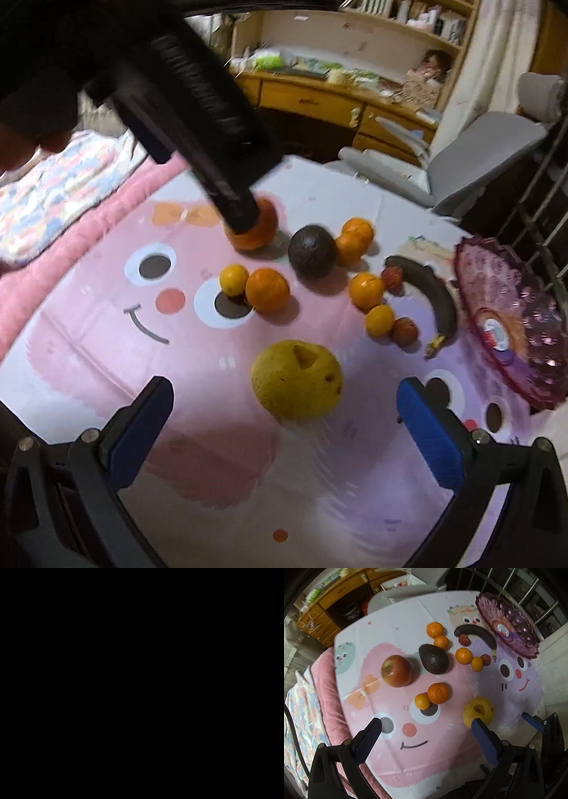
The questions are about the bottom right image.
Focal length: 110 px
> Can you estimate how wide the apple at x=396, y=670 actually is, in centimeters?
~6 cm.
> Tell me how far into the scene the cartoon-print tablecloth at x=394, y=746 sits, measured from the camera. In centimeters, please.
~23 cm.
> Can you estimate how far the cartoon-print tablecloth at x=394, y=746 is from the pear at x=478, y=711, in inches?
~8 in.
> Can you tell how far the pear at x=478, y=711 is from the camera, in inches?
~8 in.
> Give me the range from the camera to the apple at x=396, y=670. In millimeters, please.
~201 mm.
